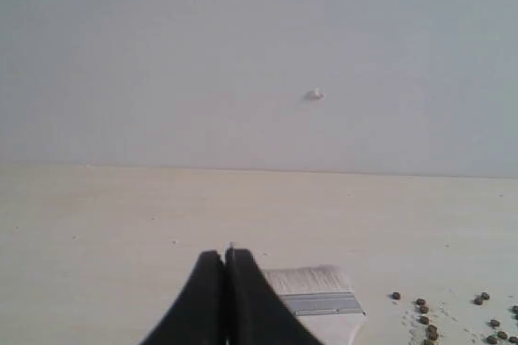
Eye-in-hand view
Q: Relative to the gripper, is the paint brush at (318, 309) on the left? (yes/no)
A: No
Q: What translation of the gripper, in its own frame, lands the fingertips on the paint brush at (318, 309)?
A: Right 3.6 in, down 8.2 in and forward 10.0 in
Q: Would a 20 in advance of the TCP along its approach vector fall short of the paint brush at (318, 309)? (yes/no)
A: No
